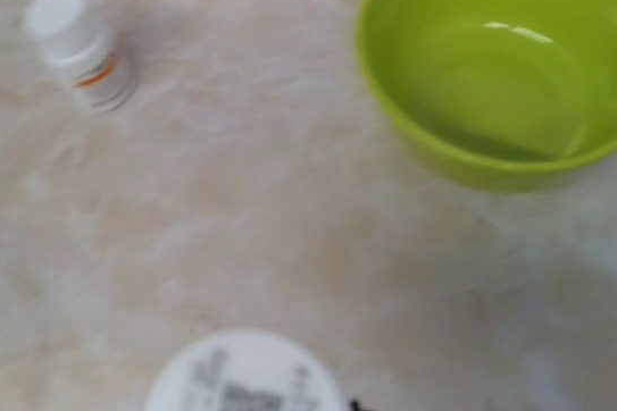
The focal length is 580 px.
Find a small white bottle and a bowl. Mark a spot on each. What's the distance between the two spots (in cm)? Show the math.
Small white bottle: pixel (73, 36), depth ≈ 23.9 cm
Bowl: pixel (486, 33), depth ≈ 24.6 cm
Difference across the image ≈ 18.1 cm
Depth difference = 24.6 − 23.9 = 0.7 cm
Total distance = √(difference across the image² + depth difference²) = √(18.1² + 0.7²) = 18.1 cm
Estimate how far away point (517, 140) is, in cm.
22.2
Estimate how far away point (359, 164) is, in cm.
23.8
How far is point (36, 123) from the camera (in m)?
0.28
